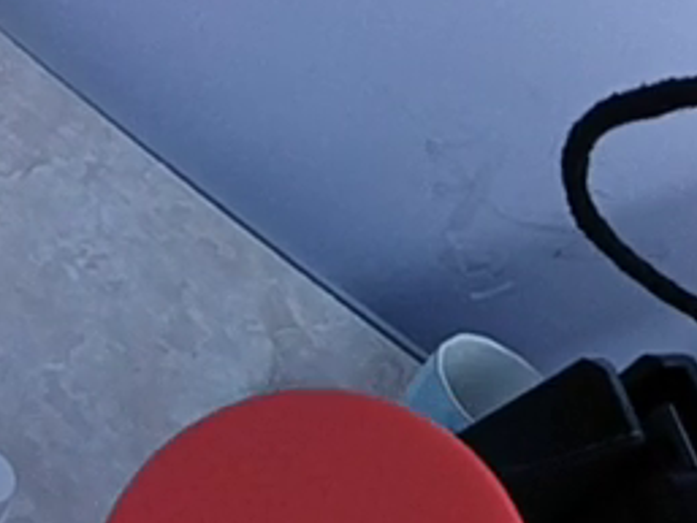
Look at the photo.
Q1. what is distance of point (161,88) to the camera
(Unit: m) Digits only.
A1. 0.766

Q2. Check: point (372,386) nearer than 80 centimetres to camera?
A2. Yep.

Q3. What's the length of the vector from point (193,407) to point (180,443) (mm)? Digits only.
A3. 428

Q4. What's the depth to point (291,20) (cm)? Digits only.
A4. 70.8

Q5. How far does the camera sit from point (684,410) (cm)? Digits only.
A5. 19.8

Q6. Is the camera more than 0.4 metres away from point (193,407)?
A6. Yep.

